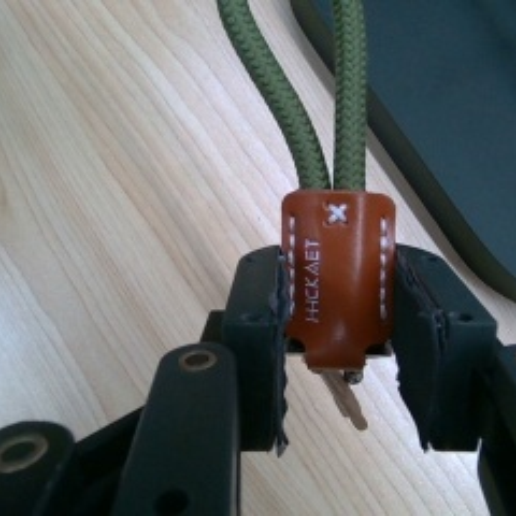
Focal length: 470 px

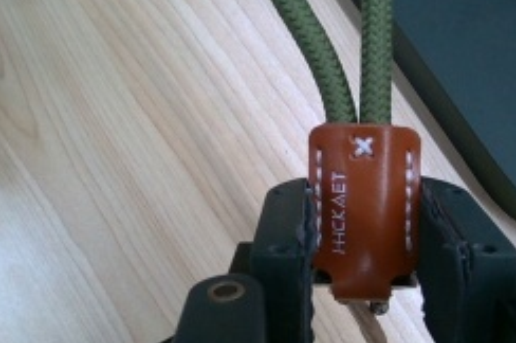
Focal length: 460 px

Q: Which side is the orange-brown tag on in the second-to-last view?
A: Right
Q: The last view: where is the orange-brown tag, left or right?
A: Right
